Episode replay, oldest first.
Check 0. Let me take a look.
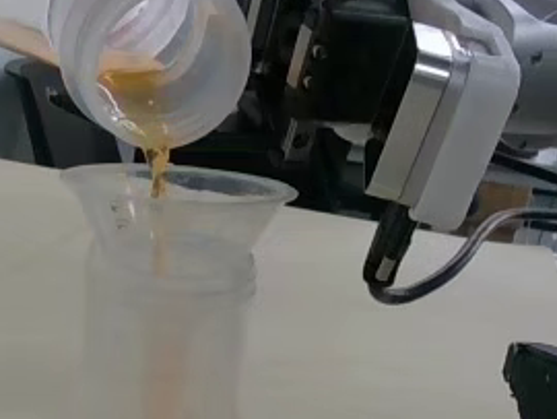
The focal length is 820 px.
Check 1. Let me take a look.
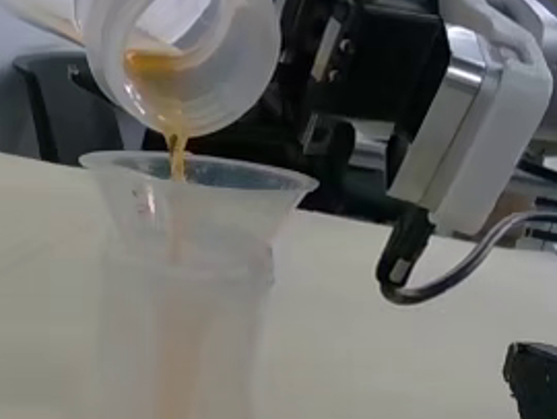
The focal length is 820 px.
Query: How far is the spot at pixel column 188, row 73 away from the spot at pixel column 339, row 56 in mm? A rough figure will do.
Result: 45
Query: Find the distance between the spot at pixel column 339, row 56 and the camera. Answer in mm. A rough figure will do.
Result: 245
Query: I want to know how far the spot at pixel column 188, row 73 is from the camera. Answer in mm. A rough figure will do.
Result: 231
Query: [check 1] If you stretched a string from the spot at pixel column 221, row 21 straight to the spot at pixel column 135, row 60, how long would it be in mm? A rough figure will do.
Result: 26
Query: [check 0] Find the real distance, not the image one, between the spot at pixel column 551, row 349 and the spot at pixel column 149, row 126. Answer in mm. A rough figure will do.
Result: 153
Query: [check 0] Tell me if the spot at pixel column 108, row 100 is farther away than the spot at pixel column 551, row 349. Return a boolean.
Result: true
